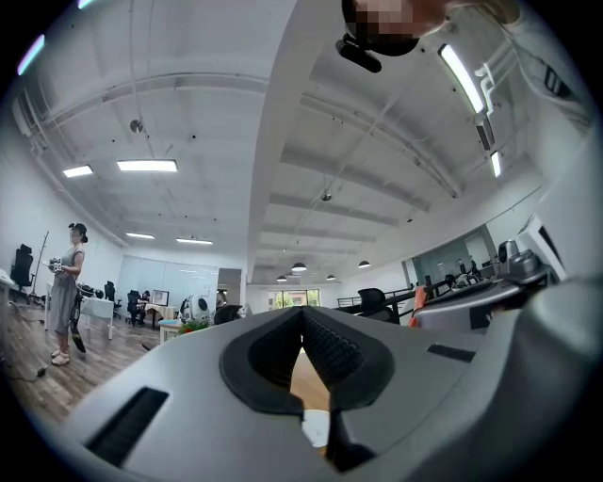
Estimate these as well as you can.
Taking depth into account, pixel x=203, y=146 and pixel x=268, y=282 are 6.05 m apart.
Measured from the camera, the closer of pixel x=203, y=146 and pixel x=405, y=202 is pixel x=203, y=146.
From where the picture was taken, pixel x=321, y=292 is about 6.82 m away.
Of pixel x=210, y=209 and pixel x=263, y=265, the lower depth value goes to pixel x=210, y=209.
